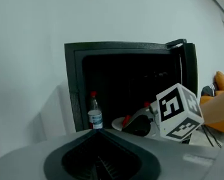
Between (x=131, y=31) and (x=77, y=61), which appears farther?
(x=131, y=31)

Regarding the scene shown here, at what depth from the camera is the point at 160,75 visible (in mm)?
346

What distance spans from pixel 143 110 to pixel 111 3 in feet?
2.54

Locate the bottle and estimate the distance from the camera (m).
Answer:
(93, 113), 0.403 m

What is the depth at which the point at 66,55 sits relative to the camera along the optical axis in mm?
182

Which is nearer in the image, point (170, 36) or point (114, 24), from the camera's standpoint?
point (114, 24)

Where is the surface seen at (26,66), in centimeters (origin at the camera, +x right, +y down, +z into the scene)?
(-44.0, -12.2, 36.9)

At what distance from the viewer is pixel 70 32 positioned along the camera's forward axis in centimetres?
50.6

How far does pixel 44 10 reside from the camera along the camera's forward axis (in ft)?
1.35

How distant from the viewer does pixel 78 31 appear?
0.53m

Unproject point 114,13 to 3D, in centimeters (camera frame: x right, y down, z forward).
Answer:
(4.2, -56.6, 59.2)

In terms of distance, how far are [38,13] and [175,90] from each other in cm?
80.1

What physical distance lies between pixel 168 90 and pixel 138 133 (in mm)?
143

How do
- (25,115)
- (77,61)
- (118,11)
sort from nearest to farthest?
1. (77,61)
2. (25,115)
3. (118,11)

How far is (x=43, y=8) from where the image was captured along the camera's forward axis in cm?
40.4

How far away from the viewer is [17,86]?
0.950ft

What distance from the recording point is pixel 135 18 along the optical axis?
0.65 meters

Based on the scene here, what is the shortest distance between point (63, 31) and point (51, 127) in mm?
621
